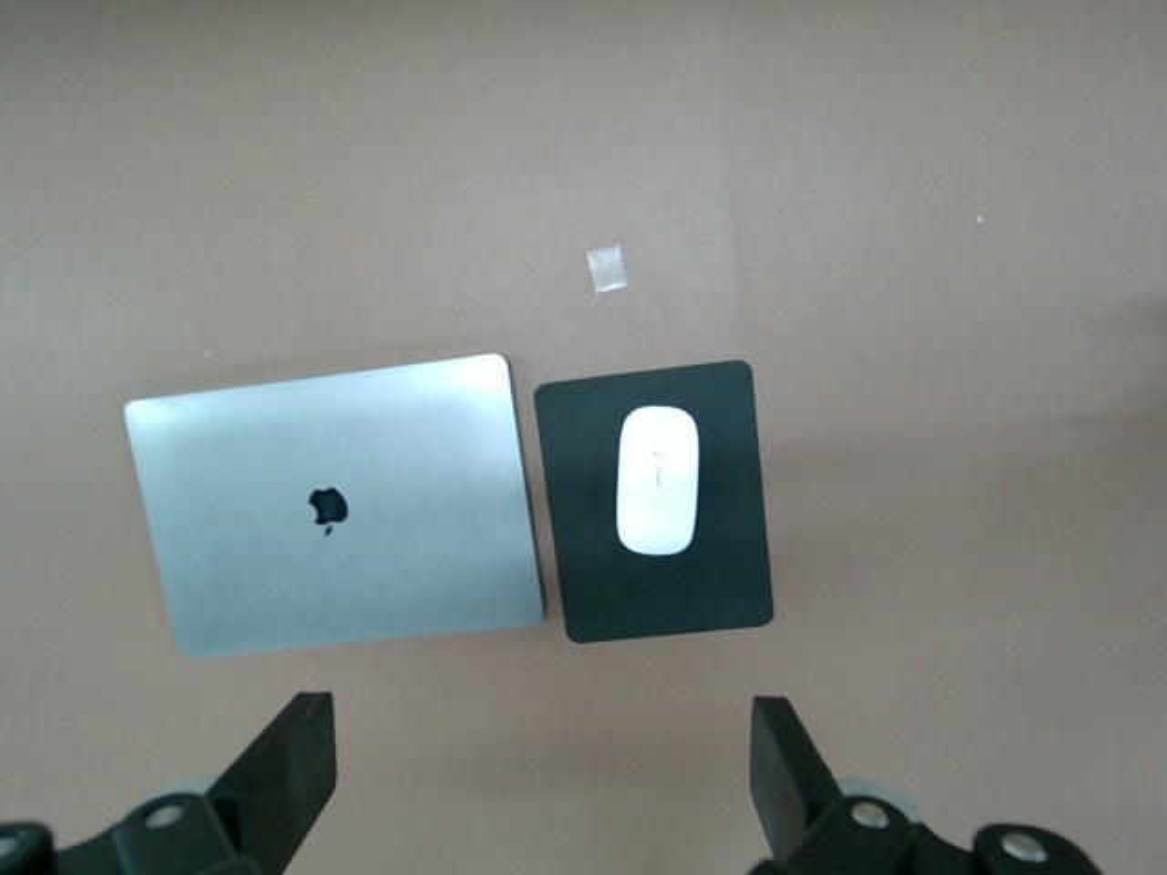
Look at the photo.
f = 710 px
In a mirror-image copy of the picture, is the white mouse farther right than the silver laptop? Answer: no
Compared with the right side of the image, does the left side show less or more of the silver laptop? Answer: more
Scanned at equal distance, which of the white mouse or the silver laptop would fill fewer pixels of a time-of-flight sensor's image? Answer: the white mouse
